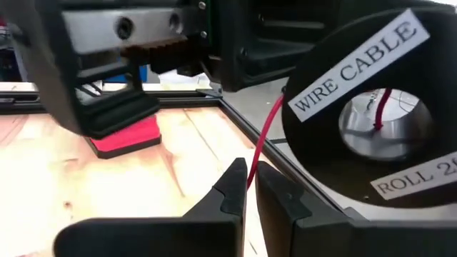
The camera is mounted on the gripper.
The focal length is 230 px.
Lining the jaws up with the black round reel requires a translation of 2 inches right and 2 inches up.
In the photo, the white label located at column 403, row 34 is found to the right of the gripper.
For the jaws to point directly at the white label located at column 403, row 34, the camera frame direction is up.
